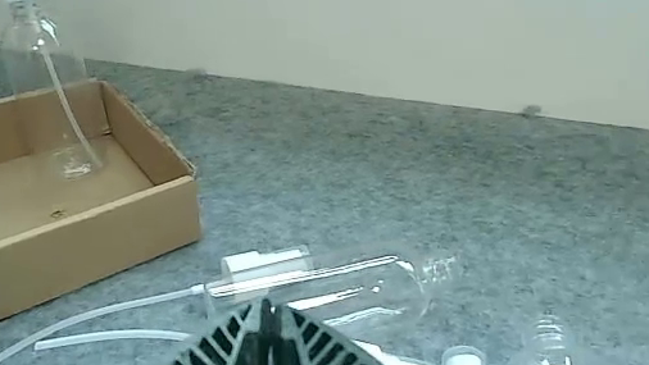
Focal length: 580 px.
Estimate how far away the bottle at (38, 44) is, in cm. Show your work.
True size ≈ 3.2 cm
Opposite edges: (3, 55), (62, 38)
Apparent size = √((62 - 3)² + (55 - 38)²) = 61 px
Distance from the camera = focal length × true size / apparent size = 580 × 3.2 / 61 = 30.4 cm
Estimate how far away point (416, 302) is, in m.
0.276
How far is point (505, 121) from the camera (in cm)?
41.9
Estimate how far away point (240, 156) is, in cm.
38.4
